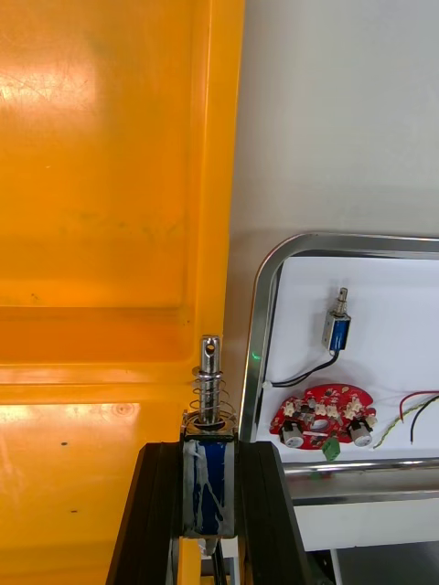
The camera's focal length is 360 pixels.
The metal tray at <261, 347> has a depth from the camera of 27 cm.
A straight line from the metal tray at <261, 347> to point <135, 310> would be 10 cm long.
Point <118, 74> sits 21 cm from the camera.
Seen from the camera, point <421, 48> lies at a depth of 23 cm.
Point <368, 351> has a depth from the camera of 31 cm.
